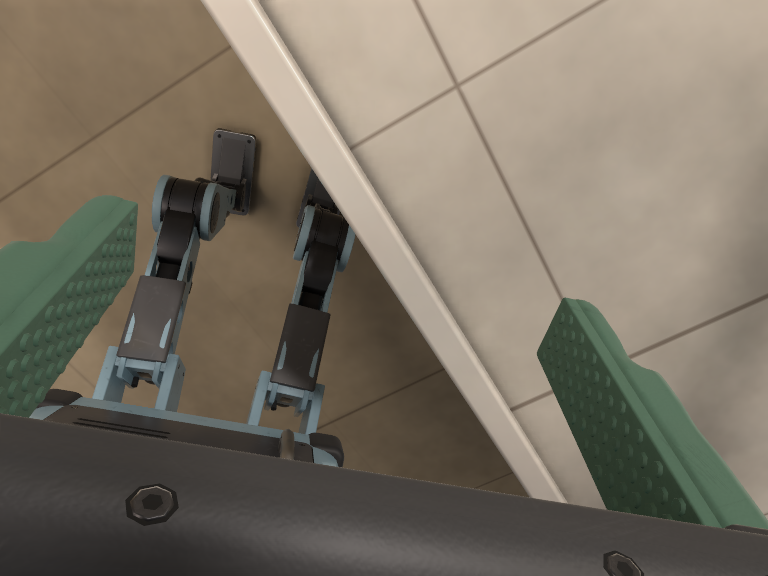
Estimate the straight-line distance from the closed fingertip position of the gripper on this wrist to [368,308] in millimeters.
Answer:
1407

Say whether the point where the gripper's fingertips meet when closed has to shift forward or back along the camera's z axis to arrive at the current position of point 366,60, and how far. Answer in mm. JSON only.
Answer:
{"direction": "forward", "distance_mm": 249}

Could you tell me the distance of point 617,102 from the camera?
42.3 centimetres

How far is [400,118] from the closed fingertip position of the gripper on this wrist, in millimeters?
297

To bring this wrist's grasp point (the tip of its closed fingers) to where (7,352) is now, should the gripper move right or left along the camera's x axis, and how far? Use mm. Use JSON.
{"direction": "left", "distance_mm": 49}

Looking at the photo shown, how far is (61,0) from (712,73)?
123.9 cm

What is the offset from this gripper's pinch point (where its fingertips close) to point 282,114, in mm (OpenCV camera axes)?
(-63, -120, 251)

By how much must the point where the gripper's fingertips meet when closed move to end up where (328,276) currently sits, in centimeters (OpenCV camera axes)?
(-8.0, -1.7, 75.6)

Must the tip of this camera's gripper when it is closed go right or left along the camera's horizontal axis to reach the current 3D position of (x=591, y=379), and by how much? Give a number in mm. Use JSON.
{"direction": "right", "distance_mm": 56}

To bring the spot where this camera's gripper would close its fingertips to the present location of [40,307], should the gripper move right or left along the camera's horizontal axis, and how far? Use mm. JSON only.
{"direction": "left", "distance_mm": 50}

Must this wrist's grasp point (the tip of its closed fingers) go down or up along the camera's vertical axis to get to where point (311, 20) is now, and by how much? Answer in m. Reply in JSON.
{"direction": "up", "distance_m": 0.179}

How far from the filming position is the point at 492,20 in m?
0.393

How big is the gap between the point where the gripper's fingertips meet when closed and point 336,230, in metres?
0.784

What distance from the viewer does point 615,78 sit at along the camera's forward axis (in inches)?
16.34

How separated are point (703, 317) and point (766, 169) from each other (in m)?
0.138

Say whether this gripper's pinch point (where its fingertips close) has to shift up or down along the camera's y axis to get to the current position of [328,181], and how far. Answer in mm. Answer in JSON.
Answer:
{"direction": "up", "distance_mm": 78}

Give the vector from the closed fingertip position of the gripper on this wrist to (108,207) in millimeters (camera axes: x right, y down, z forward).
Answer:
(-55, -17, -22)

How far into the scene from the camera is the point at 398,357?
1.642m

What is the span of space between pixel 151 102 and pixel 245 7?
102.3 centimetres

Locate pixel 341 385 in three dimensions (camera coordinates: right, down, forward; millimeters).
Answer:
(-124, 284, 1684)
